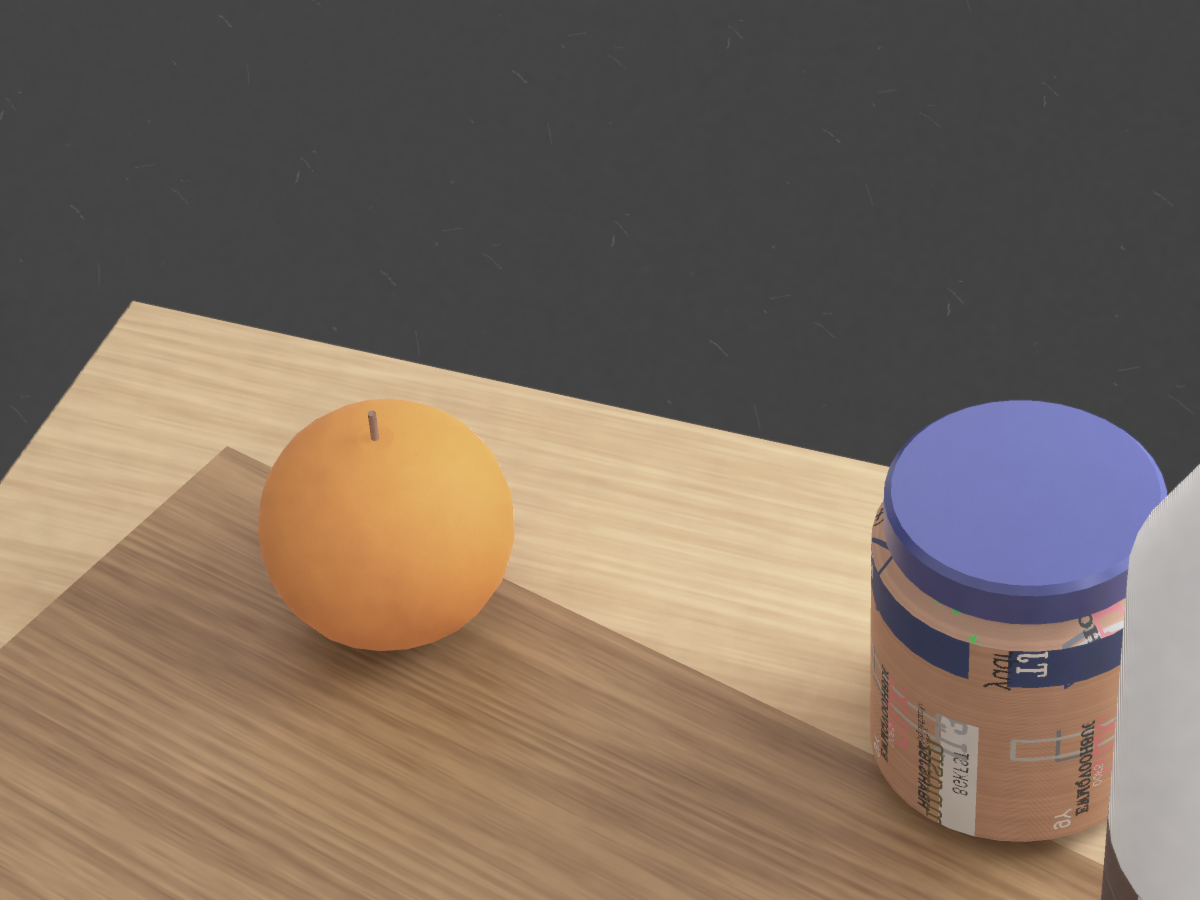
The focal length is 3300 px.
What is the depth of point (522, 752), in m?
0.993
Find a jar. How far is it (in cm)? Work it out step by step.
Pixel: (1005, 615)
Edge pixels: (960, 831), (1039, 401)
Apparent size = sqrt((1039 - 960)**2 + (831 - 401)**2) = 437 px
True size ~ 12.6 cm
Depth = focal length * true size / apparent size = 3300 * 12.6 / 437 = 95.1 cm
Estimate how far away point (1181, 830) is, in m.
0.715
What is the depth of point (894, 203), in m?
2.588
